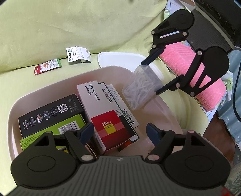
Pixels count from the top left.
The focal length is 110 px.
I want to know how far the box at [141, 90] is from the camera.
Approximately 215 mm.

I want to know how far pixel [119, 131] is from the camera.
Approximately 171 mm.

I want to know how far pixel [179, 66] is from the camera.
Approximately 528 mm.

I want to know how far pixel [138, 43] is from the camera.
Approximately 597 mm.

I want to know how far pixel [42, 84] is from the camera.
Approximately 311 mm.

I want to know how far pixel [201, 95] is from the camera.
Approximately 461 mm.

